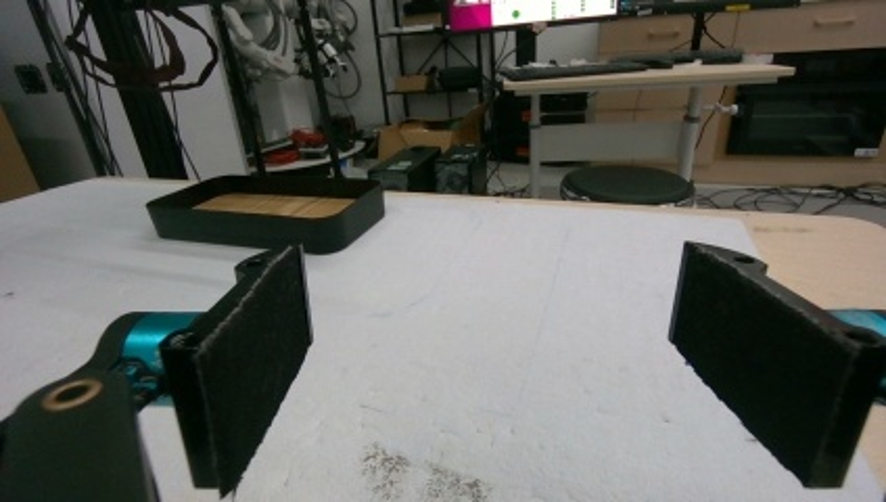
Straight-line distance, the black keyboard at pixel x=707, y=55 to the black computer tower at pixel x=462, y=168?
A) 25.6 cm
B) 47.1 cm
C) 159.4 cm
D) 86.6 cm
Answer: D
